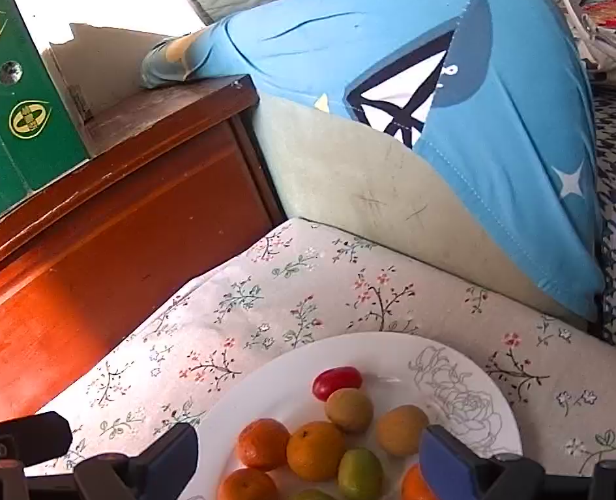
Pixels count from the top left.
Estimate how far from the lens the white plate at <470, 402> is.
around 0.248 meters

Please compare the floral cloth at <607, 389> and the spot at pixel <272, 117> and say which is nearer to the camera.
the floral cloth at <607, 389>

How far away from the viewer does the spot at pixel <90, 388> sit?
around 0.395 meters

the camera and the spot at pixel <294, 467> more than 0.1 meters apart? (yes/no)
yes

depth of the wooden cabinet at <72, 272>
around 0.403 meters

